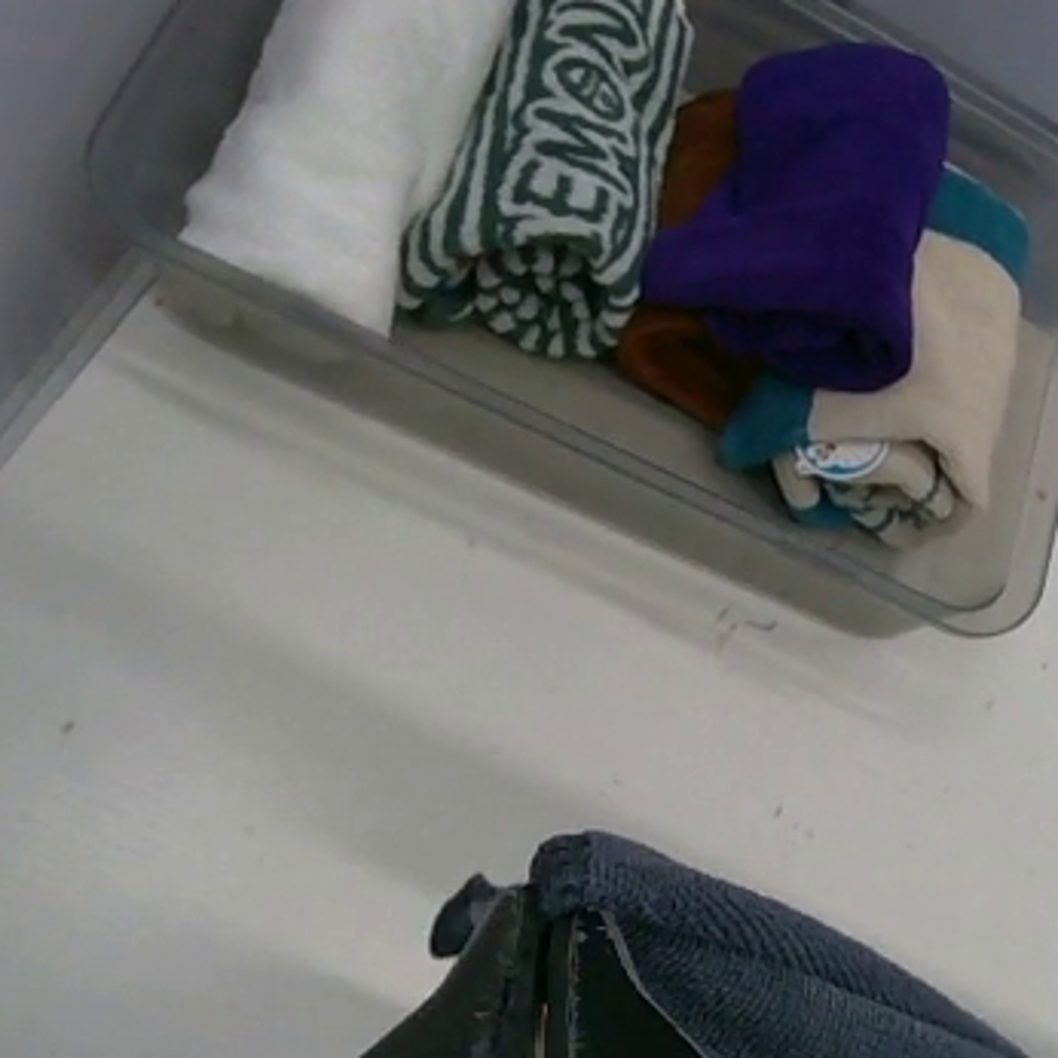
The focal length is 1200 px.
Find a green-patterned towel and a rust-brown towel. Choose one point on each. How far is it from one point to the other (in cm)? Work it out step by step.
Green-patterned towel: pixel (533, 236), depth: about 48.7 cm
Rust-brown towel: pixel (671, 356), depth: about 55.6 cm
Gap across the image: about 6.6 cm
Depth gap = 55.6 - 48.7 = 6.9 cm
Total distance = sqrt(gap across the image^2 + depth gap^2) = sqrt(6.6^2 + 6.9^2) = 9.5 cm
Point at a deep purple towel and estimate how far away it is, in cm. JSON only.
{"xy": [793, 258], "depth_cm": 49.8}
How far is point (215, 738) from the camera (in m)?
0.474
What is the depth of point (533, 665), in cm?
52.7
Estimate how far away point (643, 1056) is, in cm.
9.1
